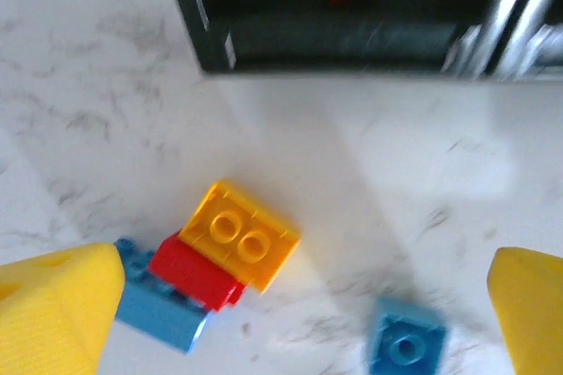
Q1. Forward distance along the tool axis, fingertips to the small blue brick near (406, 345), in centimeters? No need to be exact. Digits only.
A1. 4

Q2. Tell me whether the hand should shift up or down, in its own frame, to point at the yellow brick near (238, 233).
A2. down

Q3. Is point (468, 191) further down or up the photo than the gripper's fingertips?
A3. up

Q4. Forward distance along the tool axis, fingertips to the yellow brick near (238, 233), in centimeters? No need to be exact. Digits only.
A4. 6

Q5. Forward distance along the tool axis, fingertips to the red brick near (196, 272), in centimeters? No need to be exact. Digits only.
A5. 5

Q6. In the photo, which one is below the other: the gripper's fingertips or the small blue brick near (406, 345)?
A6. the small blue brick near (406, 345)

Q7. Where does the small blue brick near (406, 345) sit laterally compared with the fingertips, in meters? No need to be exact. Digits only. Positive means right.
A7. +0.05

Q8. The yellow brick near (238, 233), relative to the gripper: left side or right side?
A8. left

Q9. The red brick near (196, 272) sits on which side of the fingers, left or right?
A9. left

